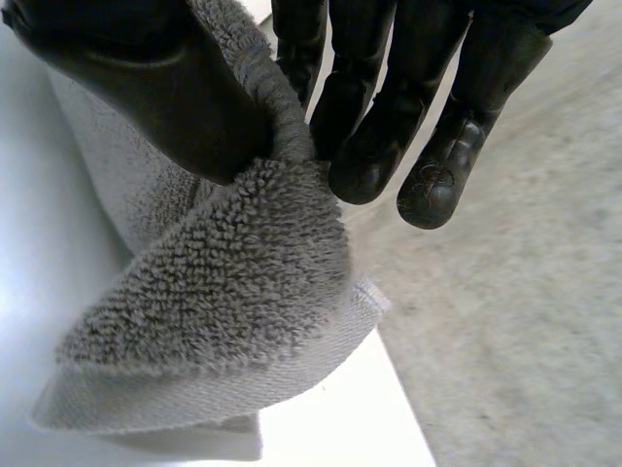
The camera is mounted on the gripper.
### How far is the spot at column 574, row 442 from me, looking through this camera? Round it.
56 centimeters.

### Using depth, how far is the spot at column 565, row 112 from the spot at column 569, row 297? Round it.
29 centimeters.

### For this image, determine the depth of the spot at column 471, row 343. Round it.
65 centimeters.

